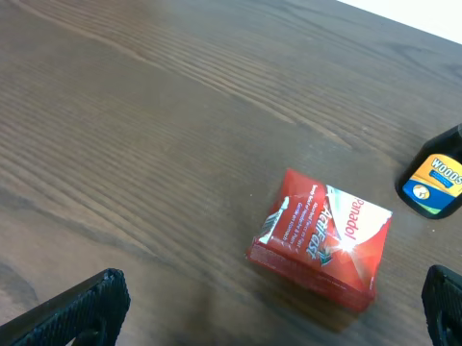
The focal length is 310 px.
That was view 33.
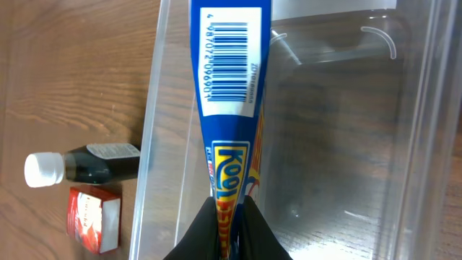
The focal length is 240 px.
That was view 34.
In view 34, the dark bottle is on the left.
